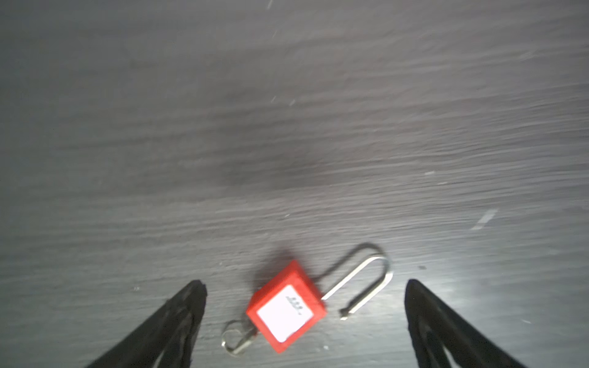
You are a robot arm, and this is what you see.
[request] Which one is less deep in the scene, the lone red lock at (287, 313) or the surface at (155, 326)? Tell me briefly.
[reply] Looks like the surface at (155, 326).
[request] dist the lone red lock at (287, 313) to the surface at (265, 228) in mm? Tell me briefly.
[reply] 60 mm or so.
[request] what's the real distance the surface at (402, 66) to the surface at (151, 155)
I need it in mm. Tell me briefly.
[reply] 210 mm or so.
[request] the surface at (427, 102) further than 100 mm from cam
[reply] yes
